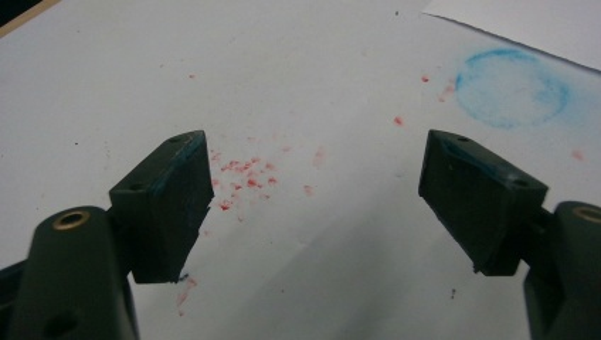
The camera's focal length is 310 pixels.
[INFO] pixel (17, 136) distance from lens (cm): 21.4
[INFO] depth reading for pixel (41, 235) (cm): 6.6
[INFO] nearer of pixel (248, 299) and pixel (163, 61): pixel (248, 299)
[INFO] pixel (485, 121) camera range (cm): 13.7
